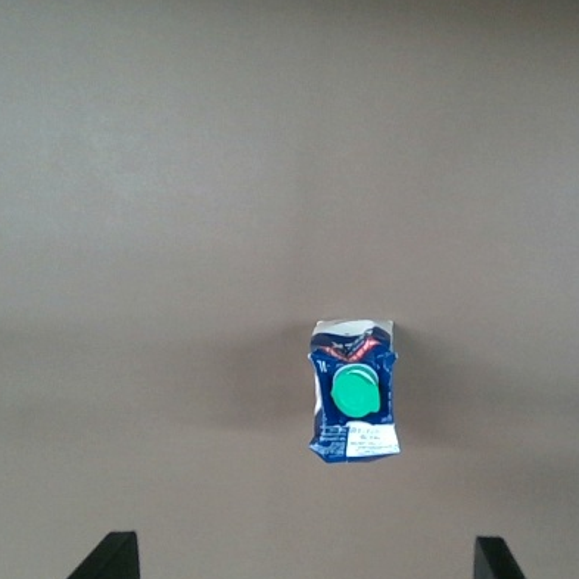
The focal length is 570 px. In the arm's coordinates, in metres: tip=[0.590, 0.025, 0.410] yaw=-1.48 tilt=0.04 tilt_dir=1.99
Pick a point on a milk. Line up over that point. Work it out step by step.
Milk: at (355, 392)
Where the gripper would land: (343, 386)
Error right in the picture ≈ 0.010 m
Error up in the picture ≈ -0.004 m
Picture right, in the arm's axes = (cos(yaw), sin(yaw)) = (cos(-1.48), sin(-1.48)) = (0.091, -0.996)
Picture up, in the arm's axes = (-sin(yaw), cos(yaw)) = (0.996, 0.091)
Move = error right × picture right + error up × picture up = 0.010 × (0.091, -0.996) + (-0.004) × (0.996, 0.091) = (-0.003, -0.010) m
Target = tip + move = (0.590, 0.025) + (-0.003, -0.010) = (0.587, 0.015) m
Distance to move = √((-0.003)² + (-0.010)²) = 0.010 m
Lined up to begin with (within 0.02 m)? 0.010 < 0.02, so yes
